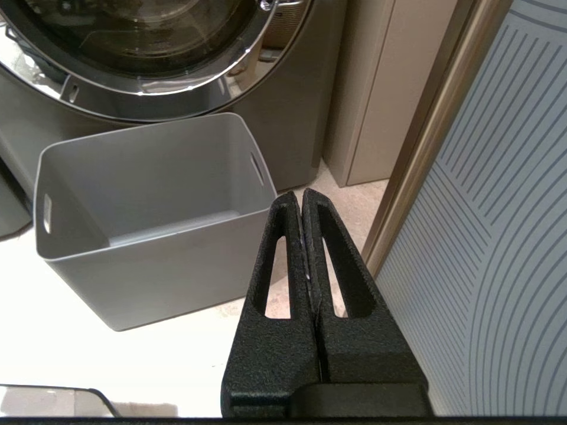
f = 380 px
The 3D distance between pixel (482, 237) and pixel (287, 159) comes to 20.7 in.
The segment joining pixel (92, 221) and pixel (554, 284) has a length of 30.7 in.
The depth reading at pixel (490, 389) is 17.8 in.
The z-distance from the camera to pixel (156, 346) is 28.5 in.
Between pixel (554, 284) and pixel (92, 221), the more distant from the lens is pixel (92, 221).
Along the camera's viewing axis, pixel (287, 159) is 34.6 in out.
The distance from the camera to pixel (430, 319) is 22.1 in.
